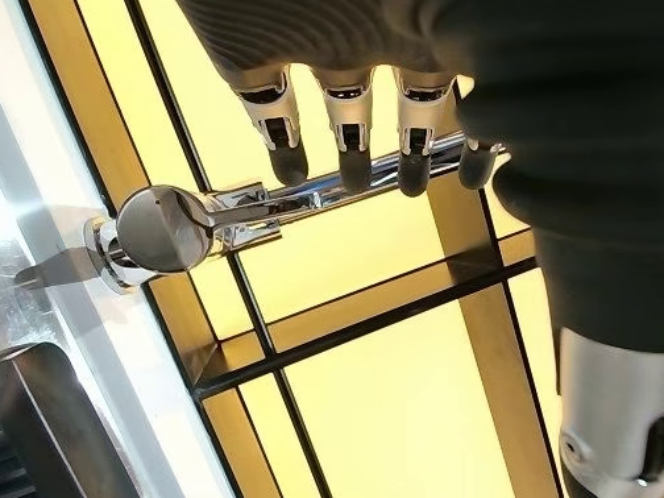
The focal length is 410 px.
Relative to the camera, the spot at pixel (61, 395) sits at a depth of 8.5 inches.
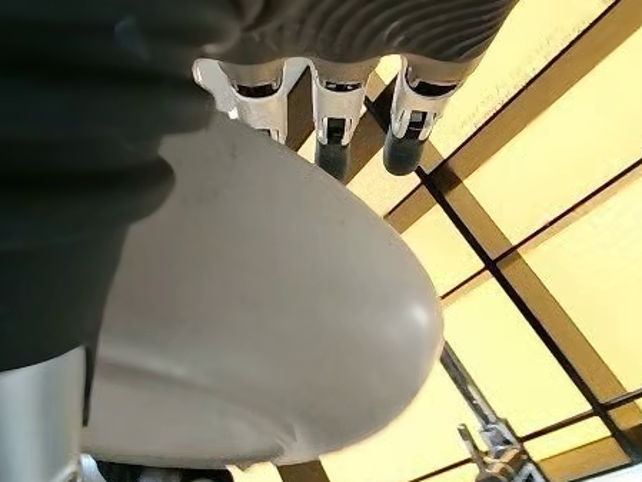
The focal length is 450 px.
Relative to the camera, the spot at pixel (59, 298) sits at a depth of 2.2 inches.
